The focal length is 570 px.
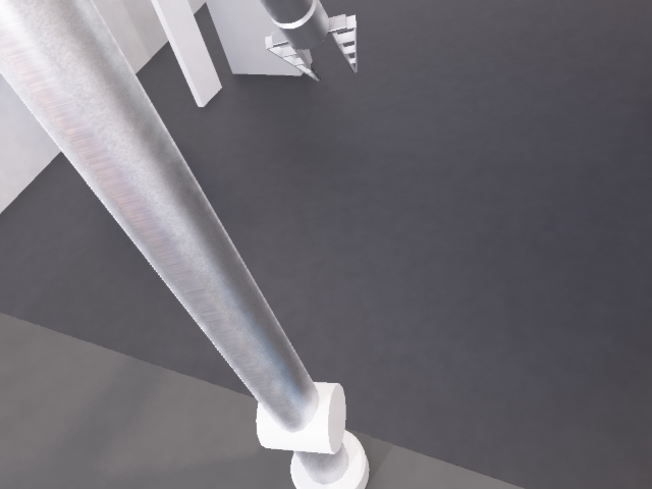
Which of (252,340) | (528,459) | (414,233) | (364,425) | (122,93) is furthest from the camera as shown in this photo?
(414,233)

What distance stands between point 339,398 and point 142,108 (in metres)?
0.43

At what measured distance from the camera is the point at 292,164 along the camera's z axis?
2.44m

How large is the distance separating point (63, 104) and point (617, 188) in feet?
6.49

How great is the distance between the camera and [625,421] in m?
1.38

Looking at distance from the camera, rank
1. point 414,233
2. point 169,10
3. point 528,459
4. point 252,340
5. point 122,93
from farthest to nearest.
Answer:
point 169,10 → point 414,233 → point 528,459 → point 252,340 → point 122,93

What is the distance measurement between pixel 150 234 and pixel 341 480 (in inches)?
18.98

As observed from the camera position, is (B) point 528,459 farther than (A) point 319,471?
Yes

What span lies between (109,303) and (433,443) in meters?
1.28

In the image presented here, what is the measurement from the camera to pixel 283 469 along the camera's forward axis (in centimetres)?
78.1

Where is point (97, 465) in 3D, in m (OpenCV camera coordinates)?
(-0.343, 0.331, 0.851)

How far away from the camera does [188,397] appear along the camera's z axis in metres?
0.90

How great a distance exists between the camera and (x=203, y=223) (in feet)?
1.26

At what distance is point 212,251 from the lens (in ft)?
1.31

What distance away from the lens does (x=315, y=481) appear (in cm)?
71.9

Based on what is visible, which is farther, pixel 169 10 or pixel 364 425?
pixel 169 10

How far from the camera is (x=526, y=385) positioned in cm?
150.1

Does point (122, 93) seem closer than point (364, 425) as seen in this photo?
Yes

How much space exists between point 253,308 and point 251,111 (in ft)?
8.22

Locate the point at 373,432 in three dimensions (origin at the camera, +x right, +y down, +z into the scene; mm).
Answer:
(126, 499, 1507)

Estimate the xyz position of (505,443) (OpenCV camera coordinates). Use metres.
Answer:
(0.445, 0.493, 1.408)

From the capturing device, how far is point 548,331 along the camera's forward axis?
1598mm

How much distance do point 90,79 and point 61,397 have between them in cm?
82.1
